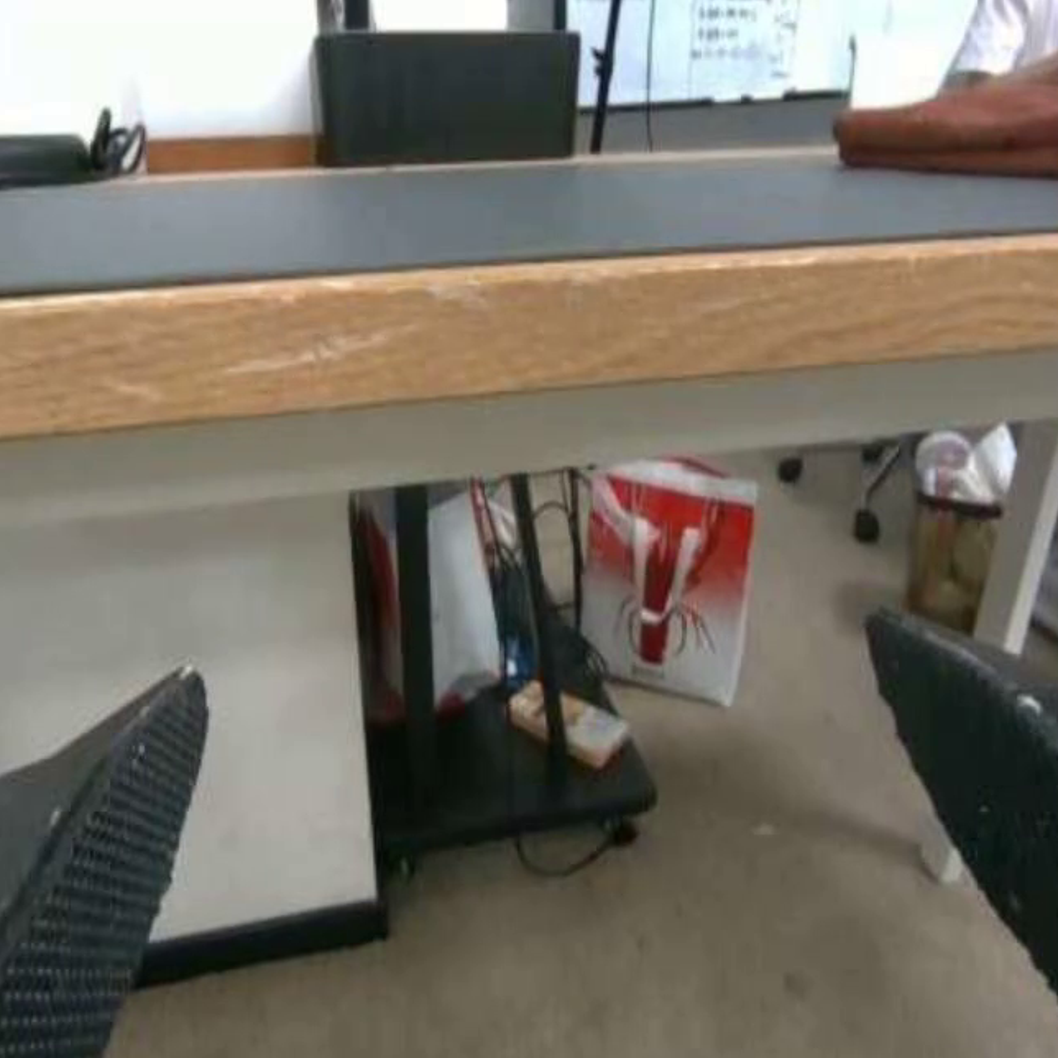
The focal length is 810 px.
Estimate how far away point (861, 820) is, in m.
1.217
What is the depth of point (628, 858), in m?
1.147
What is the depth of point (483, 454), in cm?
22.9
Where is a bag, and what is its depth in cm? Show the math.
Pixel: (671, 528)
Edge pixels: (584, 572), (748, 587)
Span in the image = √((748 − 584)² + (587 − 572)²) = 165 px
Real span ≈ 29.3 cm
Depth = focal length × real span / span in the image = 810 × 29.3 / 165 = 143.8 cm
